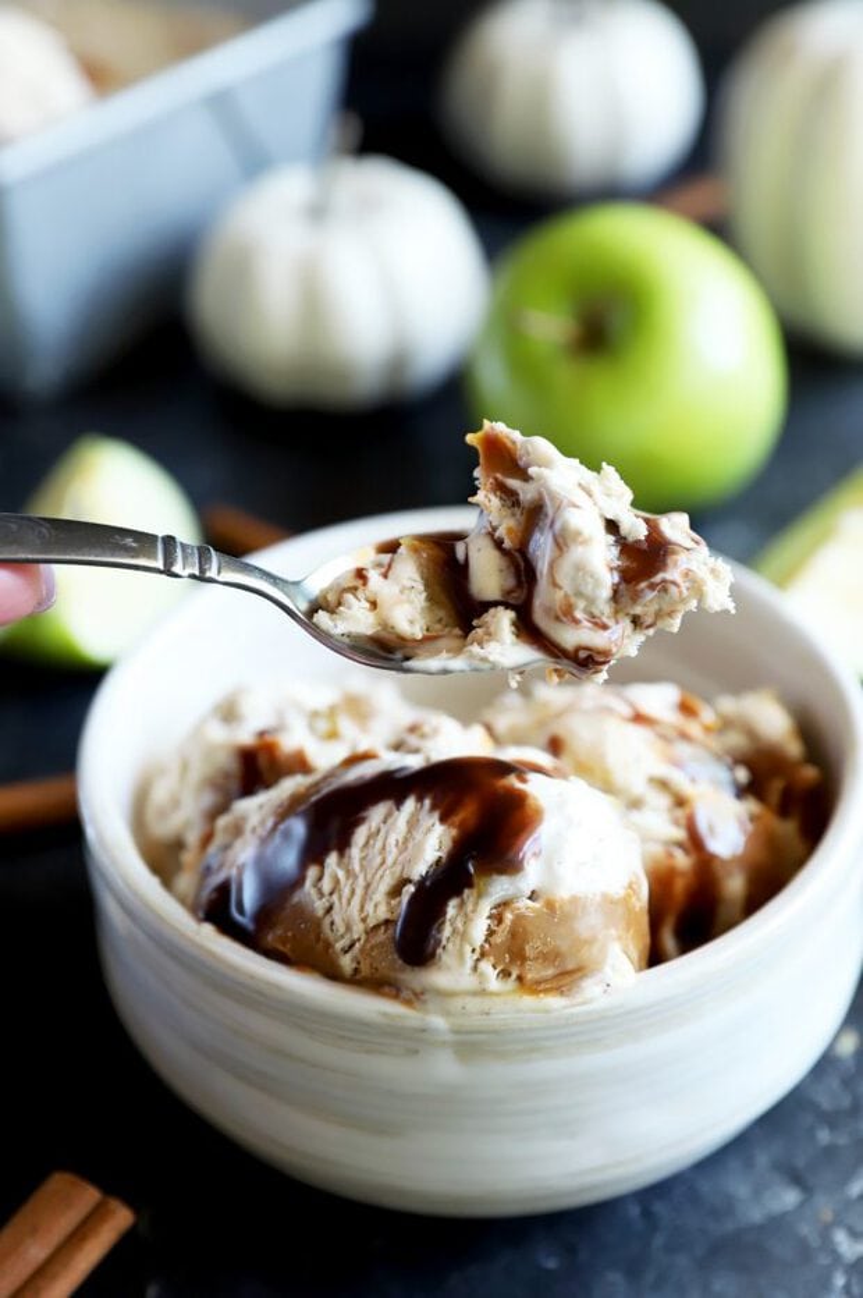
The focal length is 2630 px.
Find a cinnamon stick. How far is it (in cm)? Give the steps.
Position in the image: (238, 529)
Edge pixels: (203, 521), (283, 539)
Span in pixels = sqrt((283 - 203)**2 + (539 - 521)**2) = 82 px
Real span ~ 1.8 cm
Depth = focal length * real span / span in pixels = 2630 * 1.8 / 82 = 57.7 cm
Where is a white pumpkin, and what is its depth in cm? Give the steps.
Position in the image: (338, 284)
Edge pixels: (191, 312), (483, 259)
Span in pixels = sqrt((483 - 191)**2 + (312 - 259)**2) = 297 px
Real span ~ 7.3 cm
Depth = focal length * real span / span in pixels = 2630 * 7.3 / 297 = 64.6 cm
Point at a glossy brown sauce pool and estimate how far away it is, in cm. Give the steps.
Position in the image: (340, 811)
Edge pixels: (198, 894), (540, 805)
Span in pixels = sqrt((540 - 198)**2 + (894 - 805)**2) = 353 px
Real span ~ 5.7 cm
Depth = focal length * real span / span in pixels = 2630 * 5.7 / 353 = 42.5 cm
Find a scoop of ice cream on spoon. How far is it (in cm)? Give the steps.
Position in the image: (531, 574)
Edge pixels: (322, 603), (706, 549)
Span in pixels = sqrt((706 - 322)**2 + (603 - 549)**2) = 388 px
Real span ~ 6.0 cm
Depth = focal length * real span / span in pixels = 2630 * 6.0 / 388 = 40.7 cm
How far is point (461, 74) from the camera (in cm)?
74.2
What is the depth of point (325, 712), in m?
0.476
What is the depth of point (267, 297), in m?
0.639
